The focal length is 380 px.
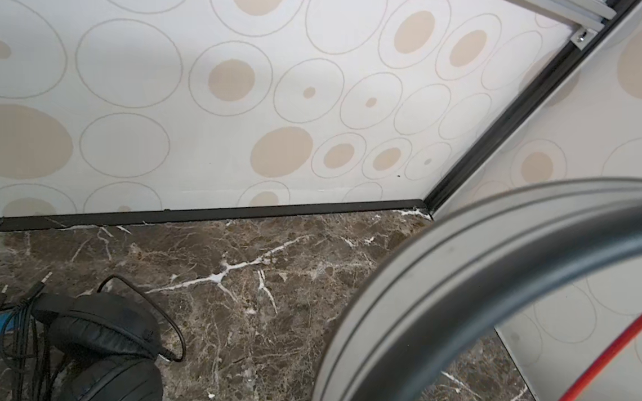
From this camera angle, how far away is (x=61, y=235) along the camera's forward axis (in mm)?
482

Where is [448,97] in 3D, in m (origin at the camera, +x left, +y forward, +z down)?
(-0.216, 0.654, -0.161)

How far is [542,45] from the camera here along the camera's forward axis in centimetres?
63.4

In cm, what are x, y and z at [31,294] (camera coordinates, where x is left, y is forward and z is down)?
(29.4, 37.7, 9.0)

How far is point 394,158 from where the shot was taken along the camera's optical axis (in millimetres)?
734

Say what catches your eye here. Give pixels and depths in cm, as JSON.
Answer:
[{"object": "black headset", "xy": [109, 388], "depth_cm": 32.5}]

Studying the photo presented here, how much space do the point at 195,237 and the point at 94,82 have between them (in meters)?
0.232

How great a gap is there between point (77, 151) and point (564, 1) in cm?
66.9

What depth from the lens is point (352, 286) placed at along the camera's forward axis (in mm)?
627

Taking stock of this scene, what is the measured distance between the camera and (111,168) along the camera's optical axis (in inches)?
19.82

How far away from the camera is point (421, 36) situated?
0.529m

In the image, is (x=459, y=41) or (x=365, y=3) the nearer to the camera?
(x=365, y=3)

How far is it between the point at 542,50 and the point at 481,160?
0.221 metres

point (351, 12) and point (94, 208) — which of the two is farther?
point (94, 208)

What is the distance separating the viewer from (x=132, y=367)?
1.140ft

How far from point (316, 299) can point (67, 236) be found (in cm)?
35.0

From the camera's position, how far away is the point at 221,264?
1.807ft

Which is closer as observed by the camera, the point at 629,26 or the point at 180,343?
the point at 180,343
